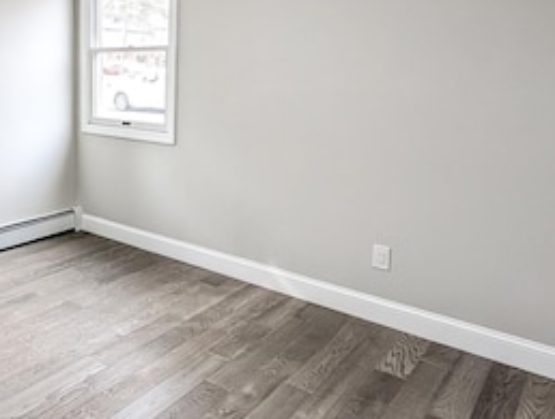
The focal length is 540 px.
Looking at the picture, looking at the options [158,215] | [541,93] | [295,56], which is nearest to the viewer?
[541,93]

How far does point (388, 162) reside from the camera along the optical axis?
3025 mm

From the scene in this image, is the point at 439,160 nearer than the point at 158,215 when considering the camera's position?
Yes

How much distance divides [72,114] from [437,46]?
2705 mm

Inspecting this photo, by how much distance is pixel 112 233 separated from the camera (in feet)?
13.5

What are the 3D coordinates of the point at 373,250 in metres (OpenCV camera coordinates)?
(0.45, 0.19, 3.17)

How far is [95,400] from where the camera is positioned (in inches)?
87.4

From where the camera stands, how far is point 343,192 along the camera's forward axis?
3175 mm

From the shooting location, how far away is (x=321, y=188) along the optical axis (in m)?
3.23

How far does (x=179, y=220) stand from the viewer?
3800 millimetres

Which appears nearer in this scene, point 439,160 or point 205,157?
point 439,160

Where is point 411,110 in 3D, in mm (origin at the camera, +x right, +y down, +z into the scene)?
(619, -519, 2910)

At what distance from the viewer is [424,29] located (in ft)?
9.19

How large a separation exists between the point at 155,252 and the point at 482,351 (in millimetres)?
2055

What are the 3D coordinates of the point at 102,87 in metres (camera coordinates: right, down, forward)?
(-1.40, -0.98, 4.00)

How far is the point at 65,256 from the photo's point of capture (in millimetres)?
3668

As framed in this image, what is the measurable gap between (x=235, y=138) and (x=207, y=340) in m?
1.26

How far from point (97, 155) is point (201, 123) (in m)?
1.07

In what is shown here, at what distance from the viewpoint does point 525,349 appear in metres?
2.92

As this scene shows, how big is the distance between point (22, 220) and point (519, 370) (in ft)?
10.2

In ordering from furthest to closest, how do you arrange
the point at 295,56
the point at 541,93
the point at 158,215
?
the point at 158,215, the point at 295,56, the point at 541,93

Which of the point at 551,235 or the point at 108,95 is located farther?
the point at 108,95

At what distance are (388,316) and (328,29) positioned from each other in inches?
61.8
